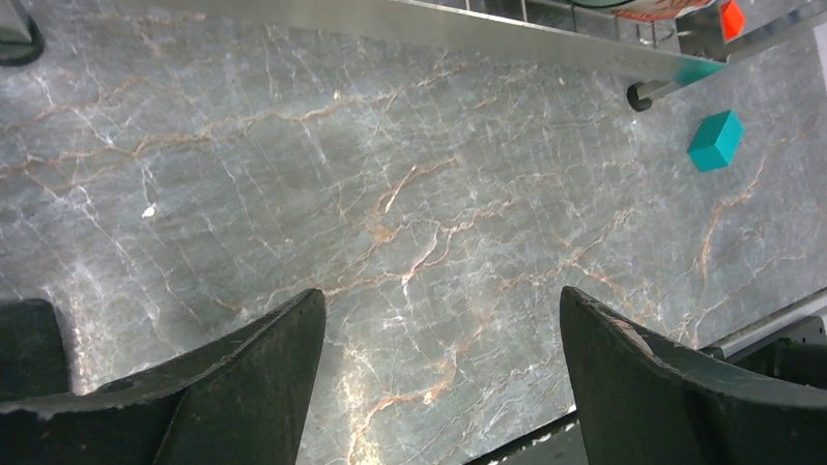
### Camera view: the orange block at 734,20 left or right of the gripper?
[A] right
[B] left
A

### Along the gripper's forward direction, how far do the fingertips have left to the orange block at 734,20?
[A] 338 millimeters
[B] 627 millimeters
A

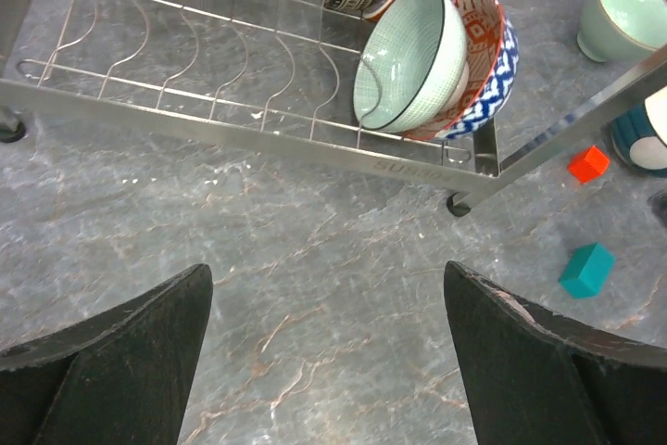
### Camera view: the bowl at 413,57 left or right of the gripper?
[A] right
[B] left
A

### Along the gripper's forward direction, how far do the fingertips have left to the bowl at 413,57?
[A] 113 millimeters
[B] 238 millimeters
B

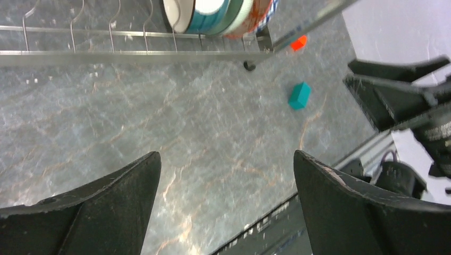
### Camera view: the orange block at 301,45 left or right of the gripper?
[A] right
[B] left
A

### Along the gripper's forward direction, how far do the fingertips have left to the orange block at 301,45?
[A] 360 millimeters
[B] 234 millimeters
A

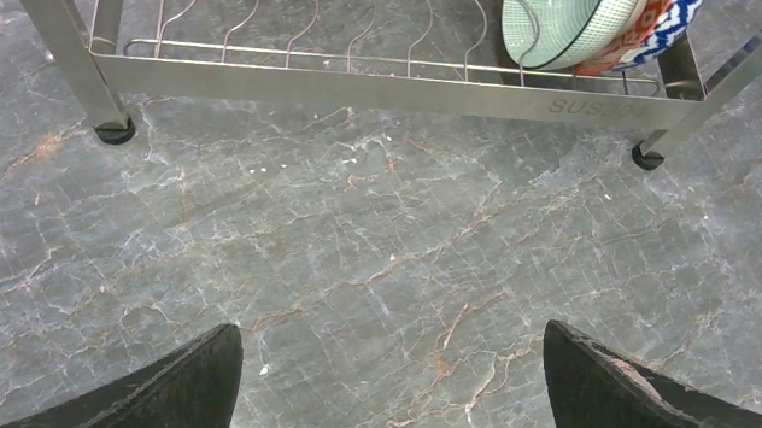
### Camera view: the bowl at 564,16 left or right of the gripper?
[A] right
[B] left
A

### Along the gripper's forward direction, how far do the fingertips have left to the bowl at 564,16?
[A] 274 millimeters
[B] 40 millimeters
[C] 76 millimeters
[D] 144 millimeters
A

